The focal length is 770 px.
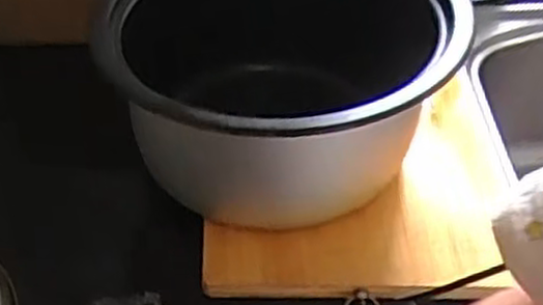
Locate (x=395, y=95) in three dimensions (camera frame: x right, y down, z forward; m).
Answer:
(0.095, -0.043, 0.646)

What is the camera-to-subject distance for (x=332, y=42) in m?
0.953

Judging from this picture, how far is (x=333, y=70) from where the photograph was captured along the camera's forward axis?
3.186ft

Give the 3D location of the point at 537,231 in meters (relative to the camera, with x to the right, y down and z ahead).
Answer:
(0.103, 0.032, 0.325)

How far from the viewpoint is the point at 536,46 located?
1.081m

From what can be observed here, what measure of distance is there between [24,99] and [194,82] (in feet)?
0.777

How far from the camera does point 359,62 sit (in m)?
0.976

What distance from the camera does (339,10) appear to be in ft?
3.000

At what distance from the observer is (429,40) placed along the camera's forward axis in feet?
3.172

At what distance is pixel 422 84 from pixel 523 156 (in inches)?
23.88

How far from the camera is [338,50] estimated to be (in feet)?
3.170

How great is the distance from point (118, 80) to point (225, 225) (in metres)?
0.183

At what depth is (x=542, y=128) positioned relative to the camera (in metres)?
1.185

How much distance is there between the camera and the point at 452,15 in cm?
71.8

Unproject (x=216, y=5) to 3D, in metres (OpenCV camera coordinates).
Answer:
(-0.063, -0.161, 0.875)
